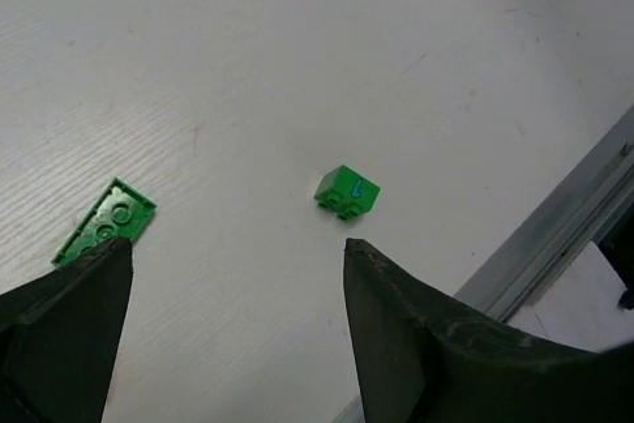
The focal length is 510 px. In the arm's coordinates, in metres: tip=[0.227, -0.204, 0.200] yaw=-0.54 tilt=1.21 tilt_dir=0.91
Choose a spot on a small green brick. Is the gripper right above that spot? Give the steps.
Small green brick: at (346, 193)
Where the gripper would land: (161, 303)
Offset right in the picture ≈ 0.113 m
Offset up in the picture ≈ 0.071 m
Picture right, in the arm's axes = (cos(yaw), sin(yaw)) = (cos(-0.54), sin(-0.54)) = (0.858, -0.514)
Picture up, in the arm's axes = (-sin(yaw), cos(yaw)) = (0.514, 0.858)
Move = offset right × picture right + offset up × picture up = 0.113 × (0.858, -0.514) + 0.071 × (0.514, 0.858) = (0.133, 0.003) m
Goal = tip + move = (0.227, -0.204) + (0.133, 0.003) = (0.360, -0.201) m
Distance to move = √(0.133² + 0.003²) = 0.133 m
Lined up (within 0.02 m)? 0.133 ≥ 0.02, so no
